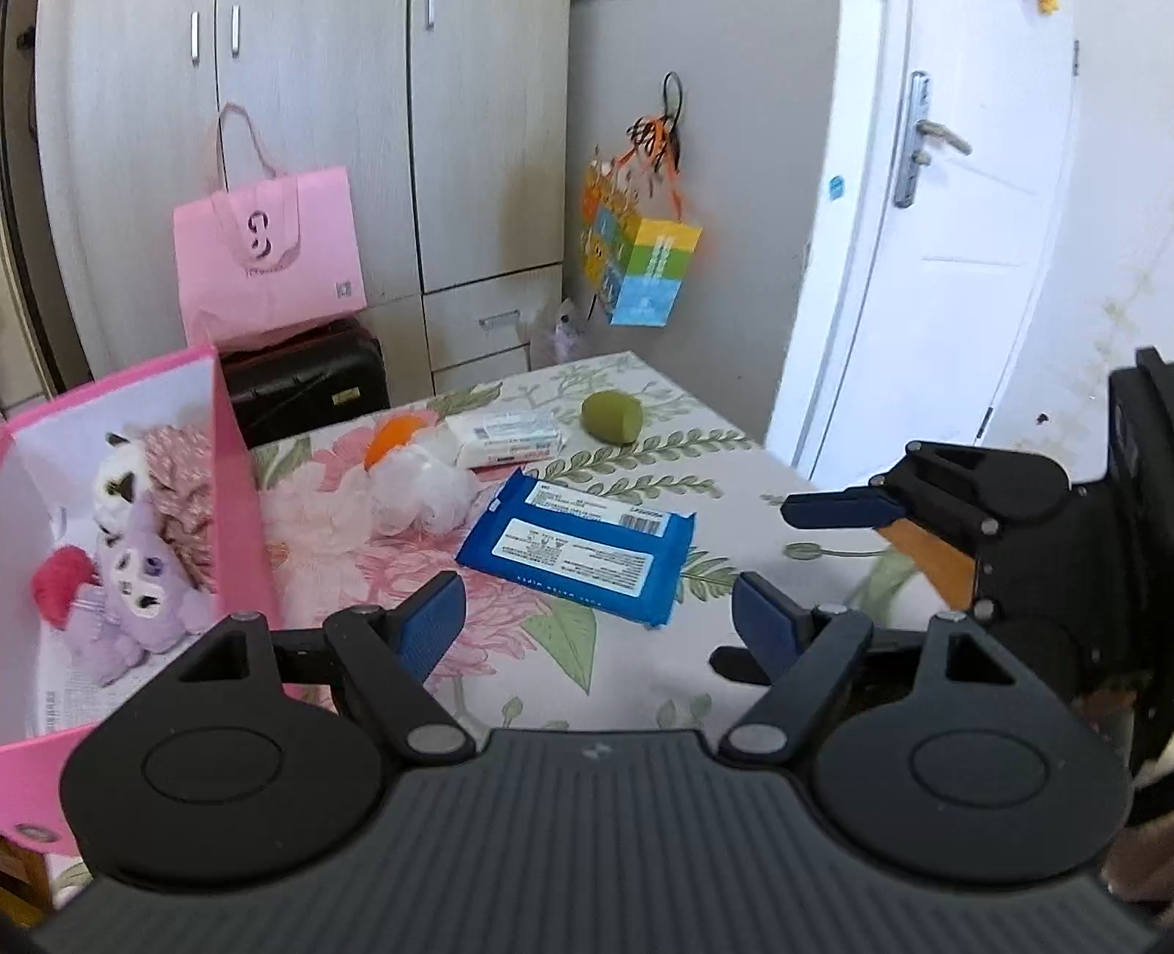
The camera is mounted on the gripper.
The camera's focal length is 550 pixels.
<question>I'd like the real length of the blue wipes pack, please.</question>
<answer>5.0 inches</answer>
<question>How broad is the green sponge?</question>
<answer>1.9 inches</answer>
